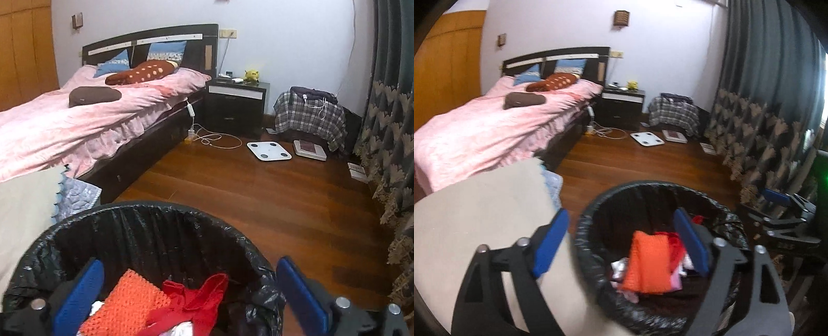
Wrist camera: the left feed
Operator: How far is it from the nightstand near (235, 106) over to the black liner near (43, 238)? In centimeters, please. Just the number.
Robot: 172.1
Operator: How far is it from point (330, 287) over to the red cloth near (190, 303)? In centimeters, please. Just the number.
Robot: 75.9
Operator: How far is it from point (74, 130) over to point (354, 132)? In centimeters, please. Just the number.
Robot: 204.8
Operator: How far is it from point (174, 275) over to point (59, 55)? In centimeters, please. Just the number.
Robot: 393.9
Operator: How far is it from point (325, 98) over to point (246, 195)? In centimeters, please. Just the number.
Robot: 115.8
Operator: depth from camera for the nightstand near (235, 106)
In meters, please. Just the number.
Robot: 1.765
